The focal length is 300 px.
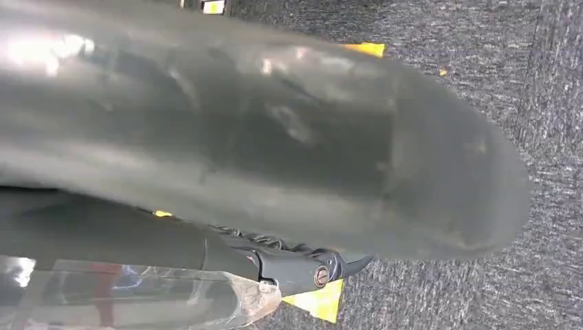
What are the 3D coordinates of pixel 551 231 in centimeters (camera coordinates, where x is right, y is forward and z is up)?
(53.0, 60.1, -13.1)

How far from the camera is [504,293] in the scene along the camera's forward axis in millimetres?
628

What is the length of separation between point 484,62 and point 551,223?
37.0cm

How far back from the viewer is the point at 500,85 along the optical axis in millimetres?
653

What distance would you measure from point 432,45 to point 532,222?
1.491 feet

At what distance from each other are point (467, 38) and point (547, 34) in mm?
145

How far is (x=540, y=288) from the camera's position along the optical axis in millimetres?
602

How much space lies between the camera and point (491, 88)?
0.662 meters

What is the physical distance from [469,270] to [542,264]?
0.133 m

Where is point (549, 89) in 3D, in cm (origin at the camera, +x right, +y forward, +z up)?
(53.5, 61.2, 16.1)

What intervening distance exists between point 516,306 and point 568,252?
0.149m

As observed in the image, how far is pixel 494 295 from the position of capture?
63.5cm

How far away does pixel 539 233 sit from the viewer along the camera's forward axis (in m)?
0.608

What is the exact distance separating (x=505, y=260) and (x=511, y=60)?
1.427 feet

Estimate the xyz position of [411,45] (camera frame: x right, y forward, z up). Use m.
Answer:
(0.300, 0.743, 0.305)

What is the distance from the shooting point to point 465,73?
2.256 feet

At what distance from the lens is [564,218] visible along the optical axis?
0.592m

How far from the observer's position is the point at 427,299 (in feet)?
2.278
